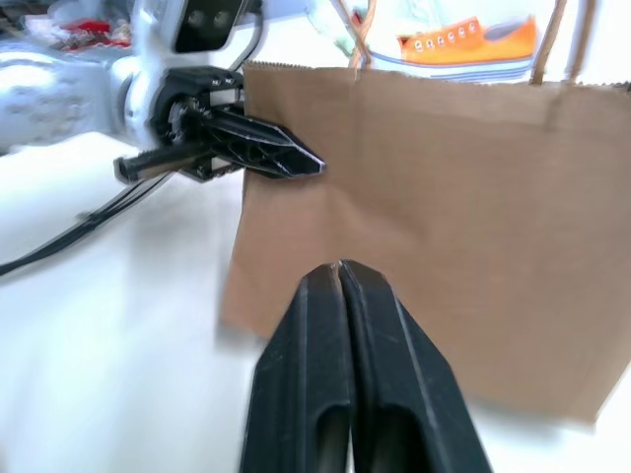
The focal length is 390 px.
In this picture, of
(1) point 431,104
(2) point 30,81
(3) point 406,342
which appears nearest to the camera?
(3) point 406,342

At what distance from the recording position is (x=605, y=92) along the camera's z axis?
0.419ft

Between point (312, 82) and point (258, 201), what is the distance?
0.064m

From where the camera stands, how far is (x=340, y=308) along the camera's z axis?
70 mm

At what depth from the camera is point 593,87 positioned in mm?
128

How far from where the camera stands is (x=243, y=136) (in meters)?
0.190

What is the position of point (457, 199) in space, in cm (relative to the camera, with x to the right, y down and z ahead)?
(5.8, -1.4, 15.2)

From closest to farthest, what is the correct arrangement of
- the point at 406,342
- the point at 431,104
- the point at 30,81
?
1. the point at 406,342
2. the point at 431,104
3. the point at 30,81

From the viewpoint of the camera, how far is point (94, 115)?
234 mm

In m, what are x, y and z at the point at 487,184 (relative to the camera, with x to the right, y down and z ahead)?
(0.067, -0.019, 0.146)

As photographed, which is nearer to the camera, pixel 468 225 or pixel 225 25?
pixel 468 225

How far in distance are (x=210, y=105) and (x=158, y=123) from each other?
3.4cm

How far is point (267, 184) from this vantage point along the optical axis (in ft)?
0.647

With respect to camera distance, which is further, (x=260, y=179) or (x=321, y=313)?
(x=260, y=179)

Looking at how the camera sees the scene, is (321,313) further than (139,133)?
No

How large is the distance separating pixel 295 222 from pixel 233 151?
0.050 meters

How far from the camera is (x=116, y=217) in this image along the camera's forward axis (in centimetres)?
32.8

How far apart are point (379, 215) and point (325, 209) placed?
0.087ft

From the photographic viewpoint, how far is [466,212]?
15.2 centimetres

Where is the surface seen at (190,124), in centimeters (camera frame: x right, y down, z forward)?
(-6.6, -6.2, 21.6)

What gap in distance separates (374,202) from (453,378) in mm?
118

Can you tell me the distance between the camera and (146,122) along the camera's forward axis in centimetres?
22.2

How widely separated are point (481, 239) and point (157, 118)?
0.182 meters
